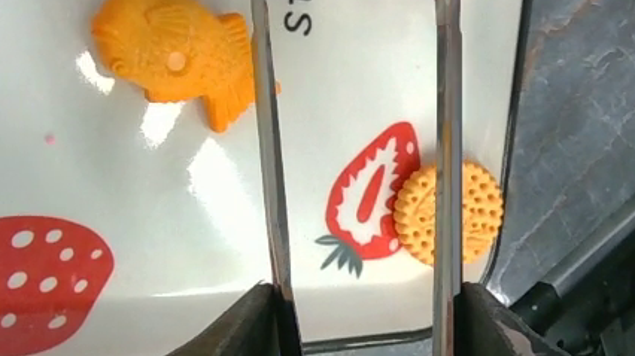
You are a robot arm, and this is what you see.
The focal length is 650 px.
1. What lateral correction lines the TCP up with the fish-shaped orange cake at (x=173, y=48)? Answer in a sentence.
The horizontal offset in the image from the tool tip to the fish-shaped orange cake at (x=173, y=48) is 6 cm left.
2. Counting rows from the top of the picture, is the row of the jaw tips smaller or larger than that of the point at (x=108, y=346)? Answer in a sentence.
The row number is smaller for the jaw tips.
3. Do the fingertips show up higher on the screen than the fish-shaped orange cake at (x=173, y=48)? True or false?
False.
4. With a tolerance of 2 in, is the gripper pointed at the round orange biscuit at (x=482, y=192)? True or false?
False.
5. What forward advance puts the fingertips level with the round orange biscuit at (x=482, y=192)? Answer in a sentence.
Moving straight along its axis, the tool tip reaches the level of the round orange biscuit at (x=482, y=192) after 10 cm.
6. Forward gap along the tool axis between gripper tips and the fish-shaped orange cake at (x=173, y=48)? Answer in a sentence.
The along-axis distance from the fingertips to the fish-shaped orange cake at (x=173, y=48) works out to 9 cm.
